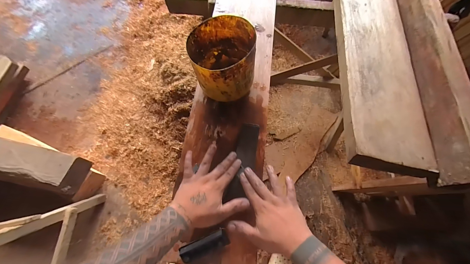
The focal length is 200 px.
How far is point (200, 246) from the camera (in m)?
0.43
